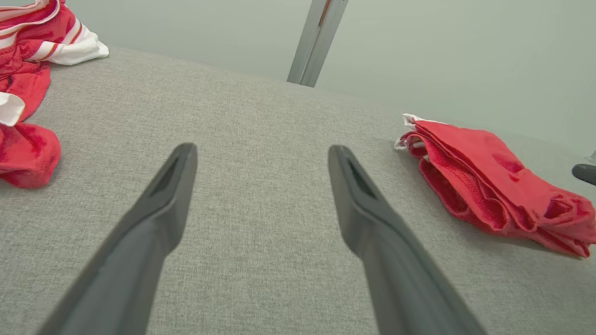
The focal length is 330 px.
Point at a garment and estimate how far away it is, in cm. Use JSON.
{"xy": [492, 181], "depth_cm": 27.0}
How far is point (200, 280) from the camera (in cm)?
19.9
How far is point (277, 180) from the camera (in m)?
0.284
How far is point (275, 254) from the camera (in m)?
0.225
